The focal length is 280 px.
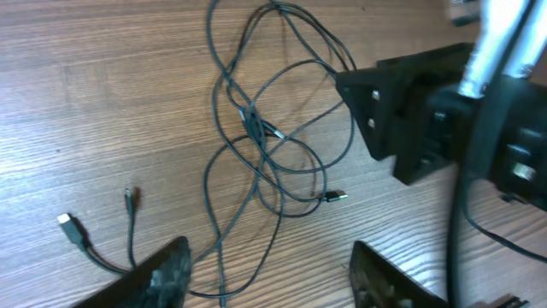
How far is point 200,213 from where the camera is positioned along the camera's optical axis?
12.27 inches

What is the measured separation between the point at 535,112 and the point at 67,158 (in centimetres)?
36.2

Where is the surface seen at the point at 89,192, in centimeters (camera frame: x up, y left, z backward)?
(-3.8, 18.8, -27.9)

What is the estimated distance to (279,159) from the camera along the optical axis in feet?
1.13

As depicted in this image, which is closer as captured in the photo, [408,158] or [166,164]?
[408,158]

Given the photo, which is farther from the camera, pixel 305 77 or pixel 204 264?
pixel 305 77

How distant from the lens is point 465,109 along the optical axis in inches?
5.90

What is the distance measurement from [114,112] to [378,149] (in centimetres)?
26.4

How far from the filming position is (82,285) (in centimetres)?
27.2

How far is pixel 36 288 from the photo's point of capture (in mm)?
261

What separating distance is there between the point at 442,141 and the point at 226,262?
0.25 metres

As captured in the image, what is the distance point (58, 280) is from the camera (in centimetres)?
26.6

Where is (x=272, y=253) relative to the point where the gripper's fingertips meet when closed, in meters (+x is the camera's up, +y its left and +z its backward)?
(-0.086, 0.001, -0.239)

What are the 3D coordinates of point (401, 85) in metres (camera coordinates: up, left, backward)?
(0.040, -0.075, -0.162)

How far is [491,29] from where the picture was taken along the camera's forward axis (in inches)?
5.41

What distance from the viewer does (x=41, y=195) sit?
0.27 m

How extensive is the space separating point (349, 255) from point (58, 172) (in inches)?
13.67

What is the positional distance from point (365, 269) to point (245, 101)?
0.28 metres

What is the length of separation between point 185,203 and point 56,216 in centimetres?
12.2

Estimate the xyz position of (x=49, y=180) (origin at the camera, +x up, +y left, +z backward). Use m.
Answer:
(-0.025, 0.220, -0.270)

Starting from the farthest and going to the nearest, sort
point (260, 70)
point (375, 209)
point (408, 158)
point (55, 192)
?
1. point (375, 209)
2. point (260, 70)
3. point (55, 192)
4. point (408, 158)

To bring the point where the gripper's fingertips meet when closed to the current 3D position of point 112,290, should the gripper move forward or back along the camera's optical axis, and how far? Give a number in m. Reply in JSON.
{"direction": "back", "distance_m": 0.037}

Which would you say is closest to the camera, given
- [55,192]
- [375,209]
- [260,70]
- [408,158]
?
[408,158]

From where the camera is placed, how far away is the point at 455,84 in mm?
151

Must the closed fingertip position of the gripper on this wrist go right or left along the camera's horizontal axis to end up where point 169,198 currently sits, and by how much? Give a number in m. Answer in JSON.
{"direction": "left", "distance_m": 0.113}

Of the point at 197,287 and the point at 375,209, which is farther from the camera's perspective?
the point at 375,209

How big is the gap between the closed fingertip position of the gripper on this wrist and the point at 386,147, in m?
0.13
